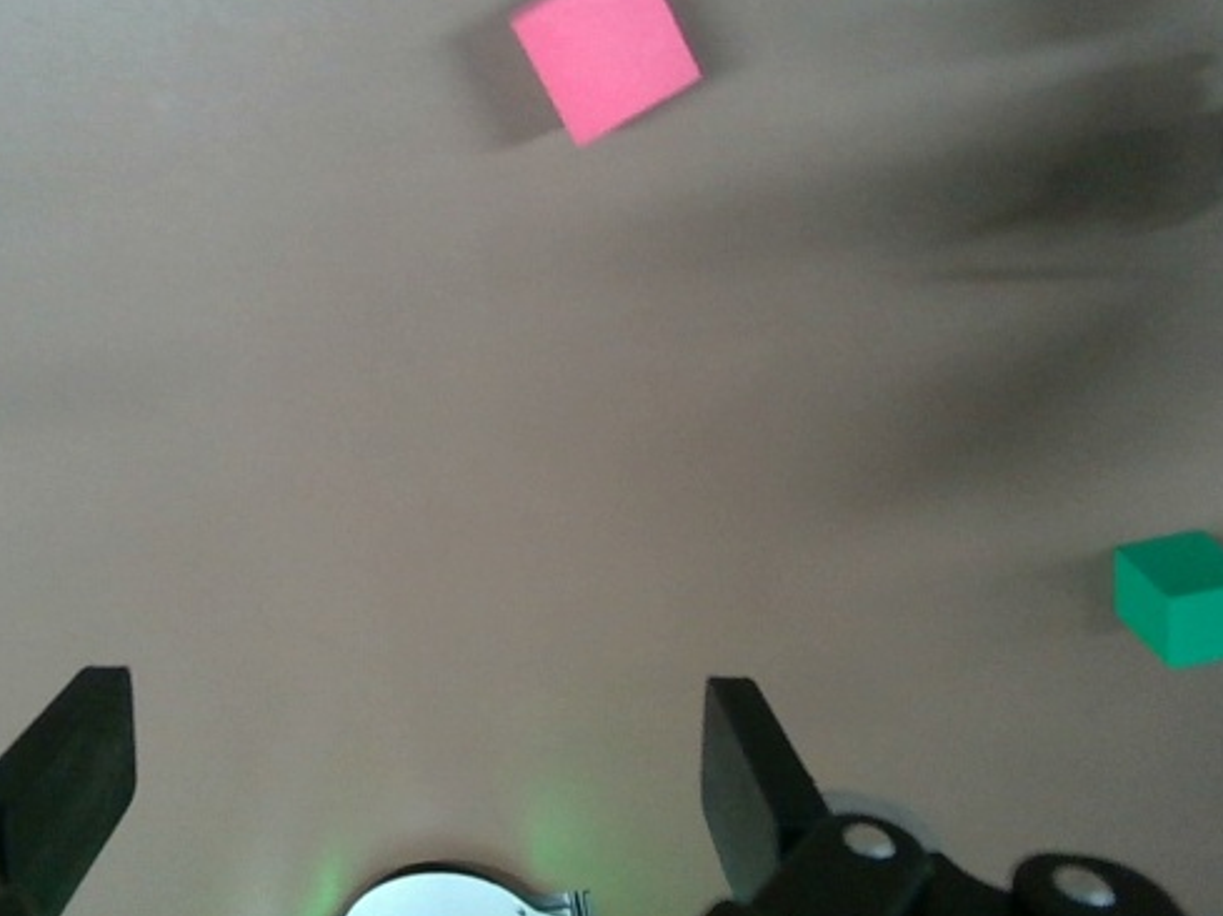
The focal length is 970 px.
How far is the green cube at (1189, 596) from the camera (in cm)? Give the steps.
Actual span ~ 7.1 cm
Edge pixels: (1177, 533), (1203, 663)
Span in the image = sqrt((1203 - 1177)**2 + (663 - 533)**2) = 133 px
Distance from the camera = focal length * actual span / span in the image = 970 * 7.1 / 133 = 51.8 cm
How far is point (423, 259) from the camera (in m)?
0.499
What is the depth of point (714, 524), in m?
0.558
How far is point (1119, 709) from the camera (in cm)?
60.7
